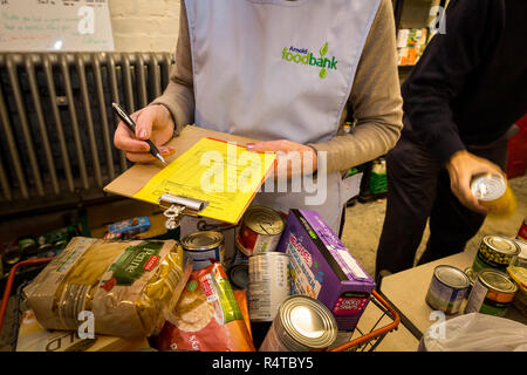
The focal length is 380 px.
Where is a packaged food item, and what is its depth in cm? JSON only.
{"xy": [110, 286], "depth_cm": 48.2}
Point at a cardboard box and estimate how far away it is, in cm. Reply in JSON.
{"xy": [324, 267], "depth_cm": 53.4}
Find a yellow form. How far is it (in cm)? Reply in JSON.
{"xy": [213, 178], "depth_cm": 63.8}
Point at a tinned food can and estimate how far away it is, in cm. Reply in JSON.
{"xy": [301, 327], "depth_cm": 46.3}
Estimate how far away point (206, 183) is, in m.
0.62
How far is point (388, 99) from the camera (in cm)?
77.7
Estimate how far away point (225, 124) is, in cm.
82.3
